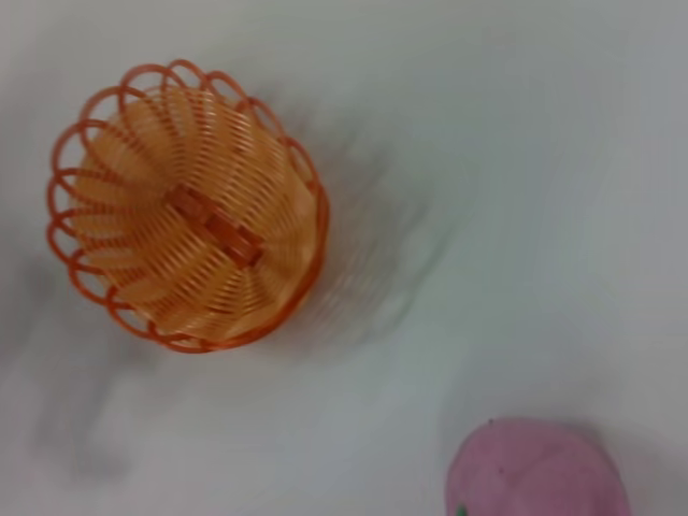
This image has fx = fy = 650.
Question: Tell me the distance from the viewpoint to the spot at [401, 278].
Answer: 303 mm

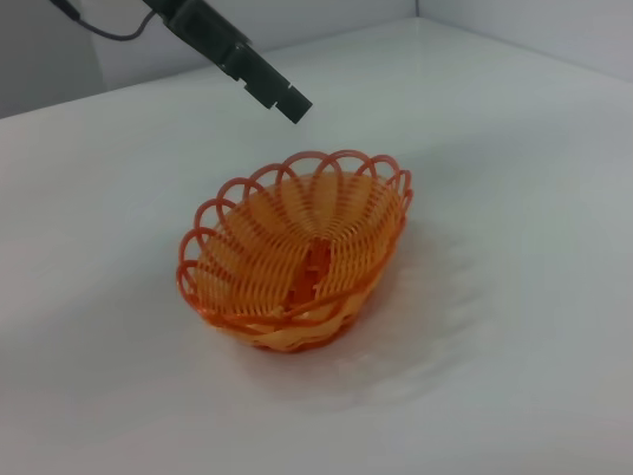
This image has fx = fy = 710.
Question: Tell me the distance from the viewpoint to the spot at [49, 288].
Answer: 455 mm

